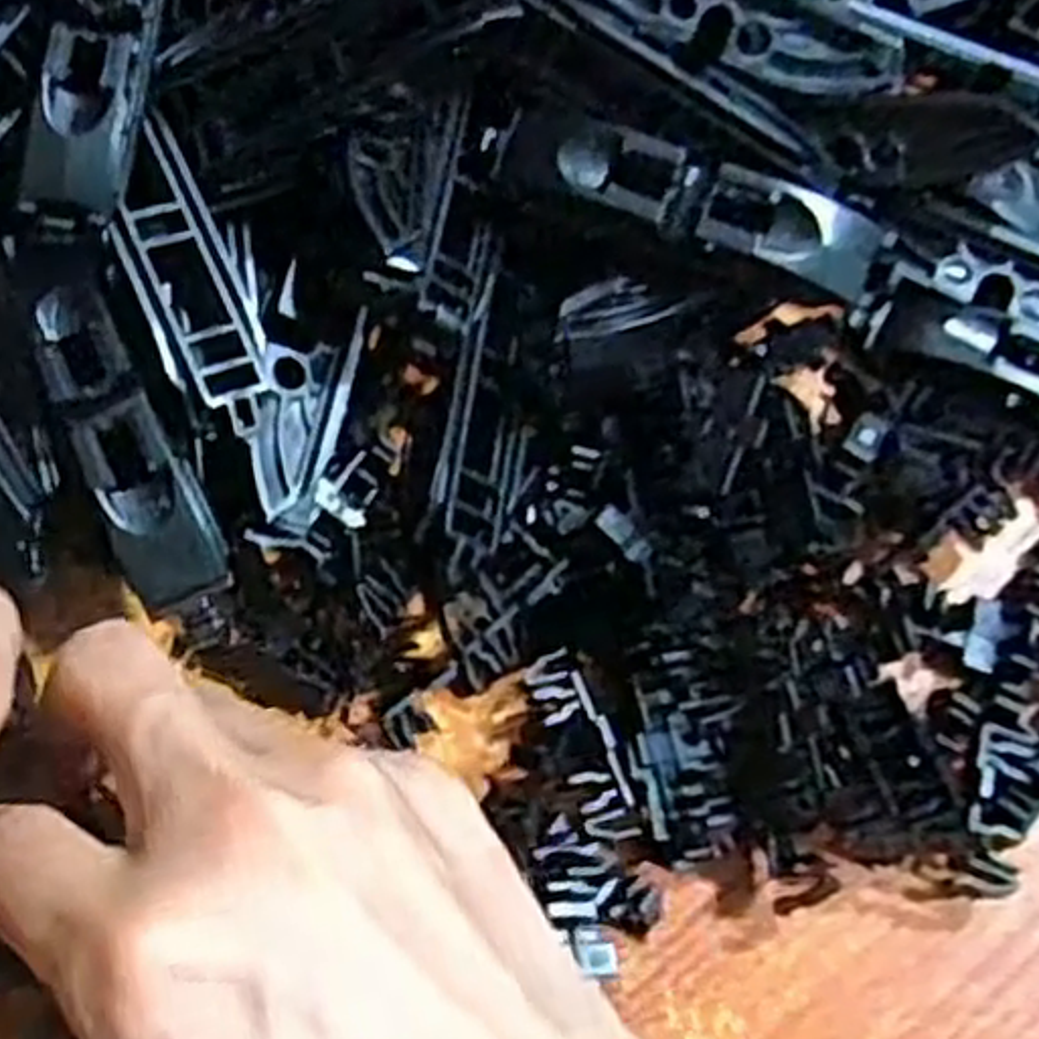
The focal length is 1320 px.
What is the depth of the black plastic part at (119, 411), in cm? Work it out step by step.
Opposite edges: (31, 246), (182, 613)
True span ≈ 7.1 cm
Span in pixels = √((182 - 31)² + (613 - 246)²) = 397 px
Depth = focal length · true span / span in pixels = 1320 · 7.1 / 397 = 23.6 cm
